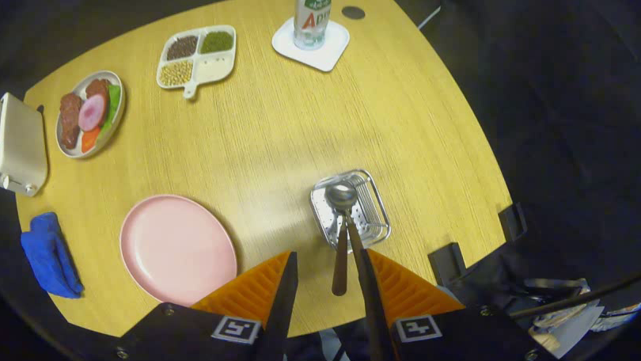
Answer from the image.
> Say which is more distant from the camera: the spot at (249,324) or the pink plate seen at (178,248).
The pink plate seen at (178,248).
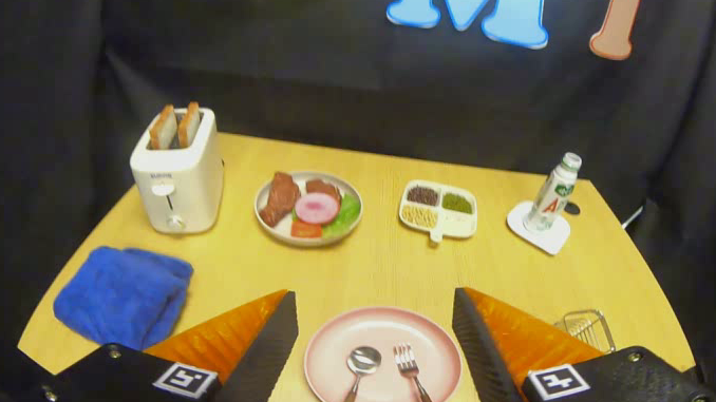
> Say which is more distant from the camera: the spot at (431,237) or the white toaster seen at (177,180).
The spot at (431,237).
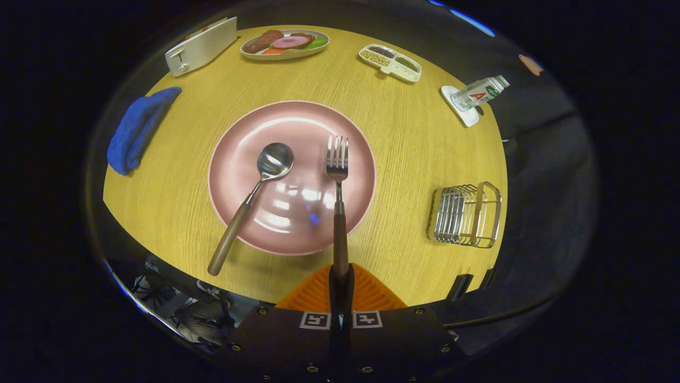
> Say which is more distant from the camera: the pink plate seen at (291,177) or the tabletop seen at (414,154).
The tabletop.
